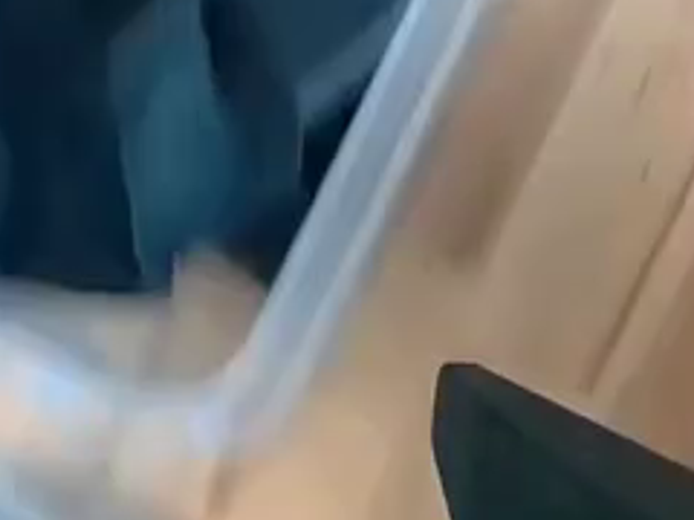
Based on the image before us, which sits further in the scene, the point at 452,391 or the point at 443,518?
the point at 443,518

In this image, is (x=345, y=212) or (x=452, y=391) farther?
(x=345, y=212)

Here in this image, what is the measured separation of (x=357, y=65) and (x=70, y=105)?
0.261 feet

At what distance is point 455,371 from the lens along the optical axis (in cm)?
10.5

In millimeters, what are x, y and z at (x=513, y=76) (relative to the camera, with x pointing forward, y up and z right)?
(345, 65, 56)

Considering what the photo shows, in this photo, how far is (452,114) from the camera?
347 millimetres

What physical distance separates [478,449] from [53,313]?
148 millimetres

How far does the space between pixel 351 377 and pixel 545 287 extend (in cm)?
7.1

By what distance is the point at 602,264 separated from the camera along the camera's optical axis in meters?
0.330

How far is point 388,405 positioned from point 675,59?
0.150m

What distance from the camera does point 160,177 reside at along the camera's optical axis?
0.747 ft

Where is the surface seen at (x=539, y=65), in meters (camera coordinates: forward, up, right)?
(0.344, 0.068, 0.065)

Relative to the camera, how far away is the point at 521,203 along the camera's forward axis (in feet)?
1.106

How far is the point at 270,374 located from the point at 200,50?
8.9 centimetres

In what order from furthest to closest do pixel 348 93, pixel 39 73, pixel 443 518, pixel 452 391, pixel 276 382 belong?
pixel 443 518 > pixel 348 93 > pixel 39 73 > pixel 276 382 > pixel 452 391

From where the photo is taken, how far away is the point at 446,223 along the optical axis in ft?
1.116

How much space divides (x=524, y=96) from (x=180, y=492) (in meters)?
0.186

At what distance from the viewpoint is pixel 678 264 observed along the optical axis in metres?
0.326

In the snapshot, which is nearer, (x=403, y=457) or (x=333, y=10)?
(x=333, y=10)

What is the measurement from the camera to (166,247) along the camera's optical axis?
0.235 m

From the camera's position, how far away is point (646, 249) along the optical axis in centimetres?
32.8

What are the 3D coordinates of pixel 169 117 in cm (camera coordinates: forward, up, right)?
(22.6, 3.5, -4.4)

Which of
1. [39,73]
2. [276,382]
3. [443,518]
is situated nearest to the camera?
[276,382]
